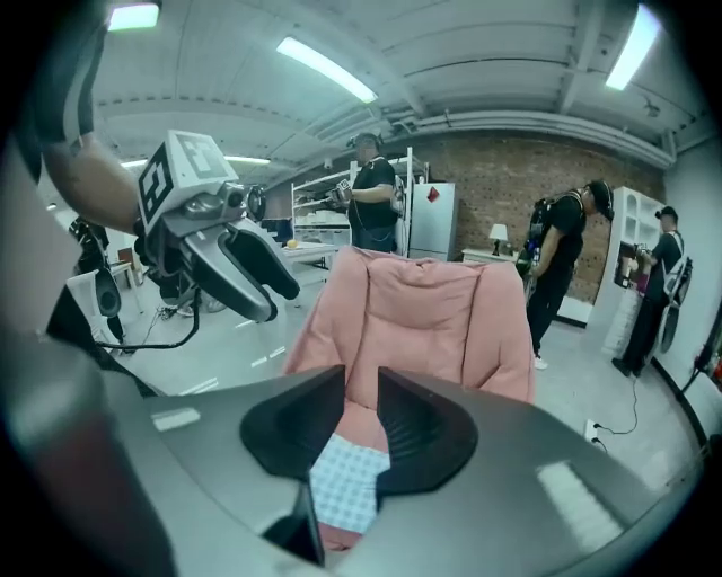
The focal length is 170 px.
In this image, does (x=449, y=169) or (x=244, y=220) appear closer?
(x=244, y=220)

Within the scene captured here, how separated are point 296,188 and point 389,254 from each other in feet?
12.580

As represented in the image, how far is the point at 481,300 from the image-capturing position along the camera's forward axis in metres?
0.464

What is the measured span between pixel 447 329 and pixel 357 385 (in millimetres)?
345

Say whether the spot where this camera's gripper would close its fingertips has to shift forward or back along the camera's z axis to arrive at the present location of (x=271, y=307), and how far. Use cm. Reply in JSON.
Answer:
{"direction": "forward", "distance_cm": 3.3}

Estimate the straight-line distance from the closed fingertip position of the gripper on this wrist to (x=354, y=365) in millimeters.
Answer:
483

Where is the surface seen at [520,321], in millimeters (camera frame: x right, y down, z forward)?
(416, 105, 354)

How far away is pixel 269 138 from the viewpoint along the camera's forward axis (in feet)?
8.270

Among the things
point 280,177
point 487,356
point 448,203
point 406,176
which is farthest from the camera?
point 280,177

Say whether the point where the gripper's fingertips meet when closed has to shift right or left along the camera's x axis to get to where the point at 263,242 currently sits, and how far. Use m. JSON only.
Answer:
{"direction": "left", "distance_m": 0.109}

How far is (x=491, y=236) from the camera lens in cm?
167.6

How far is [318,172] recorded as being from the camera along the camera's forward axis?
3.590 m

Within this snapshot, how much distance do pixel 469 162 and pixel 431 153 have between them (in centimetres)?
62.4

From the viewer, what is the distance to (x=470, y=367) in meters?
0.406

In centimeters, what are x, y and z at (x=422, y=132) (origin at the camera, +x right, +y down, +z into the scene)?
(88.2, -230.8, 202.7)

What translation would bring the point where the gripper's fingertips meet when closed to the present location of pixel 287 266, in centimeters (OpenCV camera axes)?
(-8.5, -7.2, 8.4)

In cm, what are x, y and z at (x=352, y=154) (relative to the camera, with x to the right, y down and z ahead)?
(-25.2, -259.1, 296.8)

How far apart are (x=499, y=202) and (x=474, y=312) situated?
7.672ft

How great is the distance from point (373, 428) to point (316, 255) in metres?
1.090

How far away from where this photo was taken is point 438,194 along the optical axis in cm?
181.0

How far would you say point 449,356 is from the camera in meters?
0.469

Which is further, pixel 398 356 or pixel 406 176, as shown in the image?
pixel 406 176

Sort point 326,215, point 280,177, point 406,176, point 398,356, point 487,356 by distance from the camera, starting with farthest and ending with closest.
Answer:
point 280,177 → point 326,215 → point 406,176 → point 398,356 → point 487,356

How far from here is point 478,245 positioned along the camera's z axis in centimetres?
215.3

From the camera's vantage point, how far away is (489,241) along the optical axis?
205.0cm

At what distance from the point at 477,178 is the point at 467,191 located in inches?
9.15

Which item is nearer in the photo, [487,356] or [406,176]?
[487,356]
